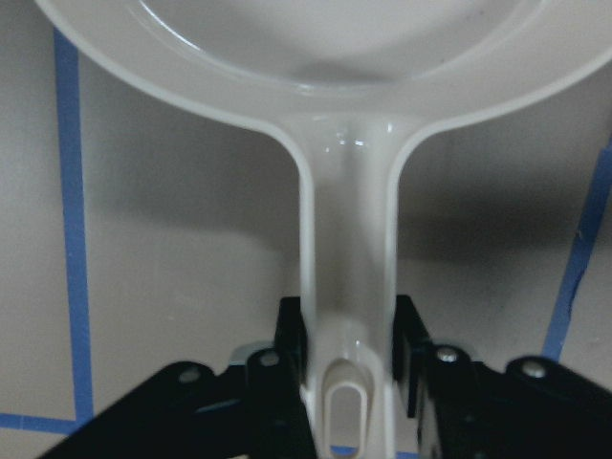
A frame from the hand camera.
Input: What depth does the camera see the dustpan handle at <349, 238> at? Tell me briefly.
Output: About 157 mm from the camera.
Input: Could you figure out which of pixel <150, 359> and pixel <145, 29> is farther away? Answer in a sentence.
Output: That's pixel <150, 359>.
Input: Let me know the depth of pixel <448, 278>. Tell me briefly.
Output: 213 mm from the camera.
Input: Depth estimate for pixel <102, 277>, please. Answer in a sentence.
Output: It's roughly 214 mm from the lens.
Input: Looking at this photo, what's the depth of pixel <201, 207>? Tell me briefly.
Output: Close to 206 mm.
Input: Which sits in front relative to the camera, pixel <138, 407> or pixel <452, 185>? Answer in a sentence.
Output: That's pixel <138, 407>.
Input: Quick check: how far is pixel <448, 278> from the dustpan handle at <349, 238>? Tell me briefly.
Output: About 79 mm, straight-line.
Input: Taking depth into account, what's the distance between pixel <138, 407> and pixel <145, 29>? Tell me briefly.
Output: Just about 136 mm.
